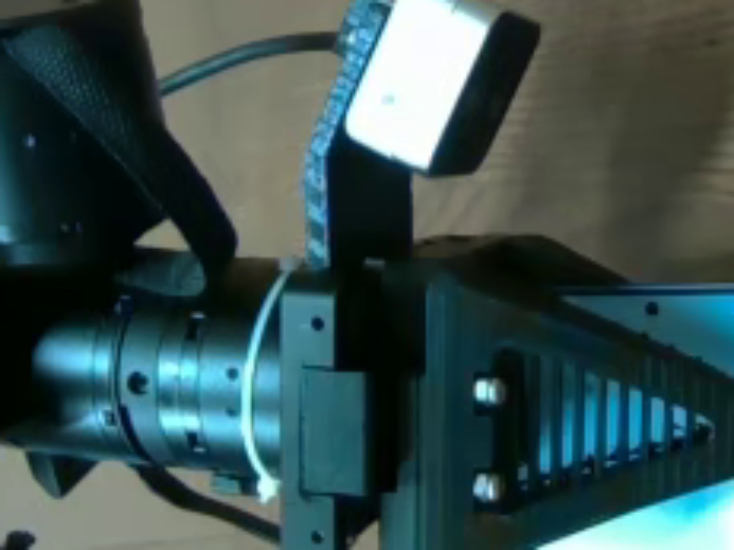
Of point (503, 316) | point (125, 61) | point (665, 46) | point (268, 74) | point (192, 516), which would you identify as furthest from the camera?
point (192, 516)

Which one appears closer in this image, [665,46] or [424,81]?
[424,81]

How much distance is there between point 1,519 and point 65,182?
828 mm

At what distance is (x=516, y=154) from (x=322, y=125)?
164 mm

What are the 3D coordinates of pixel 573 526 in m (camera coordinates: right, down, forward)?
(0.045, 0.054, 0.223)

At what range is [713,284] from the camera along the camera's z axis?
0.811 ft

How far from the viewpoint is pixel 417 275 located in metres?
0.228

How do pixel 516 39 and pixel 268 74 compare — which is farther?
pixel 268 74

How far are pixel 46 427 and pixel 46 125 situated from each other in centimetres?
8.2

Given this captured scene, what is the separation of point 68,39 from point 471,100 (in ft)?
0.286

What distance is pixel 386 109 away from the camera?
229 millimetres

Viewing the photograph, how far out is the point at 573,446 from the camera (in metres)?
0.223

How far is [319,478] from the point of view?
22.1 cm

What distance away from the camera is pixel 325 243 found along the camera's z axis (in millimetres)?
238

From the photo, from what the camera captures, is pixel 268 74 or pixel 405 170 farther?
pixel 268 74

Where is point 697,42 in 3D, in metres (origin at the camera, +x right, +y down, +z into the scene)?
(0.091, -0.064, 0.272)

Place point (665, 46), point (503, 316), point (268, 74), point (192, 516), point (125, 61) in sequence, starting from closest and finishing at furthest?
point (503, 316), point (125, 61), point (665, 46), point (268, 74), point (192, 516)

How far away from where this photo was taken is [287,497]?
227 millimetres

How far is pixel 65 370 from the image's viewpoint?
269mm

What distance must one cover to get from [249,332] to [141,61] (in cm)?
6.8

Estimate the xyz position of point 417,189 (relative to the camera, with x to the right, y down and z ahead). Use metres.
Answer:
(0.025, -0.040, 0.485)

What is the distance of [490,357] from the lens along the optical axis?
218 mm

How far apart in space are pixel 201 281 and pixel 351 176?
5.0 cm
